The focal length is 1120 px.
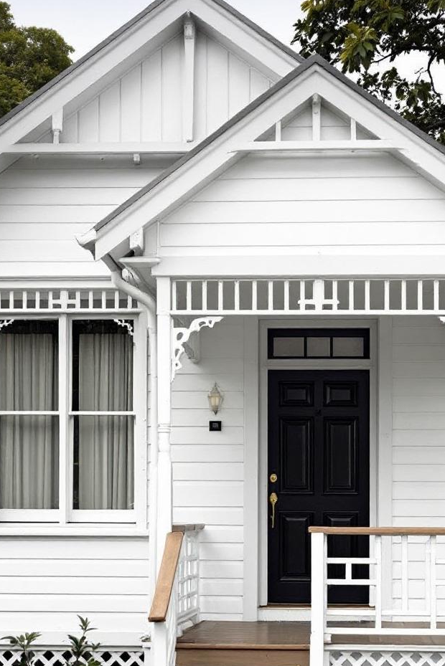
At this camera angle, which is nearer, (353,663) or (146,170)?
(353,663)

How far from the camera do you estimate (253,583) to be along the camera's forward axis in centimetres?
1040

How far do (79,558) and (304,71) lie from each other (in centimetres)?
476

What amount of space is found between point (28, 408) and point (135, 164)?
253 centimetres

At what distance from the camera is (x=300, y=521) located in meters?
10.7

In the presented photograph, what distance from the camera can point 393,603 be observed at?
1033 centimetres

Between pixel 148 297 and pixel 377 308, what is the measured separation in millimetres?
2521

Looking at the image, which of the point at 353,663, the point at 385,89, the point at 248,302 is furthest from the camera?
the point at 385,89

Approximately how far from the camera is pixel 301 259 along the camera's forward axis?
8.81m

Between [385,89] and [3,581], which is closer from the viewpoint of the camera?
[3,581]

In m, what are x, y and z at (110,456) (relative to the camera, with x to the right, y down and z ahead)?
(-1.06, 1.17, 10.52)

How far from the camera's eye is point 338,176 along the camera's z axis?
29.4 ft

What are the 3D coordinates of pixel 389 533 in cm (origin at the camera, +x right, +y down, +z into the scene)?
(126, 151, 841)

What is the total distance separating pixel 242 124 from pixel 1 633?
5058mm

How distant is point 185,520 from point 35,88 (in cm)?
1764

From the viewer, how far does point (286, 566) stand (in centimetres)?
1064

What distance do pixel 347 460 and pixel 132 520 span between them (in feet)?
7.04

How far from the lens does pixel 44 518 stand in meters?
10.4

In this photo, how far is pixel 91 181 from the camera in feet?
35.1

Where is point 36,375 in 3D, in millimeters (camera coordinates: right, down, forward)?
(-1768, 401, 10580)

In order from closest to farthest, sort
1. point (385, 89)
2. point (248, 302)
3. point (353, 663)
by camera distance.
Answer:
point (353, 663) < point (248, 302) < point (385, 89)

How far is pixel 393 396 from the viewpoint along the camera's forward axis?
1059 cm

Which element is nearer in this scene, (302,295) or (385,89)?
(302,295)
